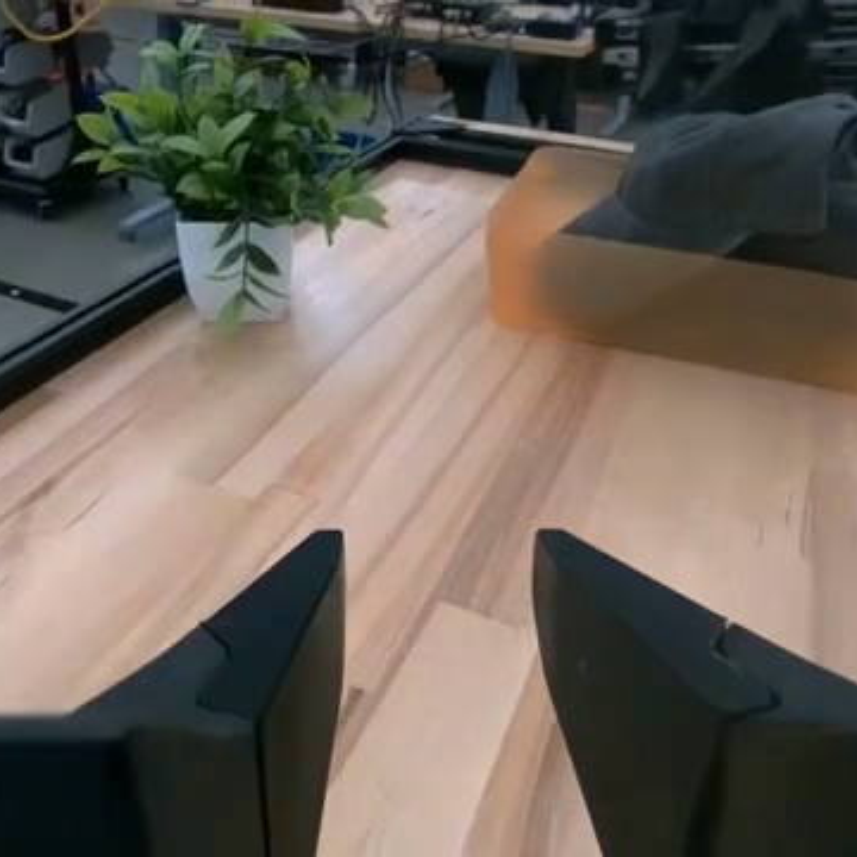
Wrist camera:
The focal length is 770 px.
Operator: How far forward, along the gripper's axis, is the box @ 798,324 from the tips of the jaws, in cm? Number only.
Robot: 32.5
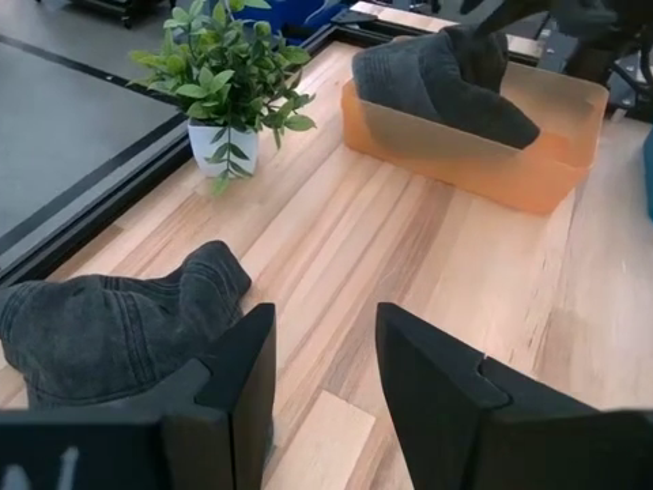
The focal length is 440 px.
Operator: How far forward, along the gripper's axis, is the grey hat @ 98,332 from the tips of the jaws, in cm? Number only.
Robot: 14.4
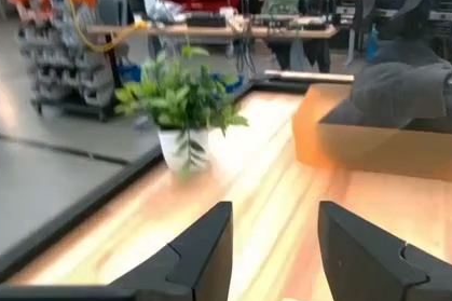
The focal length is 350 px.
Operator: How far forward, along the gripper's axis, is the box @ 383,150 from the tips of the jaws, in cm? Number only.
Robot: 34.0
